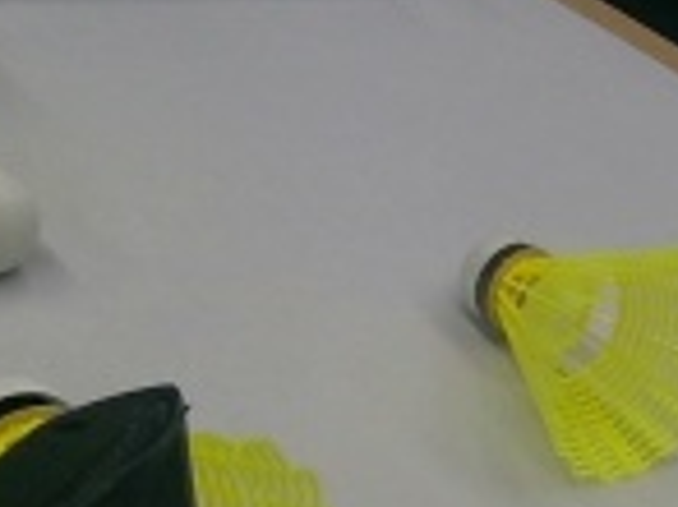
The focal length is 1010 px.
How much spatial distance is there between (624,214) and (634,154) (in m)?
0.059

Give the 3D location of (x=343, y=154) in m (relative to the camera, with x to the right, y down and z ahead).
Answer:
(0.004, -0.035, 0.372)

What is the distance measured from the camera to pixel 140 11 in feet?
1.426

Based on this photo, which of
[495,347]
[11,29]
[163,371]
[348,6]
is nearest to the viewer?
[163,371]

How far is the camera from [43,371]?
252 millimetres

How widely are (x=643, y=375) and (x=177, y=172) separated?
160 mm

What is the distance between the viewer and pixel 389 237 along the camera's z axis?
33.0 cm

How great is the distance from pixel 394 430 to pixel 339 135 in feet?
0.511

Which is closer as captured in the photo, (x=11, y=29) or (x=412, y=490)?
(x=412, y=490)

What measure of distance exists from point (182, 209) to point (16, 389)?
12.2cm

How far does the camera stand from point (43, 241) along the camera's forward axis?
0.294 m

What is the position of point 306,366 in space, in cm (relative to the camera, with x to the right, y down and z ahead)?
(-0.7, 3.0, 27.0)

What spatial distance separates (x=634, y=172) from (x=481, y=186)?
0.081 meters

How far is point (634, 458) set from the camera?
10.12 inches

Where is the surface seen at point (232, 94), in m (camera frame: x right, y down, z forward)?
(-0.036, -0.057, 0.392)

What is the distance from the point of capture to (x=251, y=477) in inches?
7.00

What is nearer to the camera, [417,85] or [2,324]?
[2,324]

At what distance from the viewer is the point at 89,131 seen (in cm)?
34.9

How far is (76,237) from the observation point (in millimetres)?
298

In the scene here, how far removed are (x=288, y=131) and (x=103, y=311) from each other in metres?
0.127

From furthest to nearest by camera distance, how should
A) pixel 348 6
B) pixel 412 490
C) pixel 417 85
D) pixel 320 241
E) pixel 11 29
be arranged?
pixel 348 6 → pixel 417 85 → pixel 11 29 → pixel 320 241 → pixel 412 490

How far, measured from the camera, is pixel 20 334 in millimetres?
261

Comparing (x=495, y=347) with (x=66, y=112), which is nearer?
(x=495, y=347)
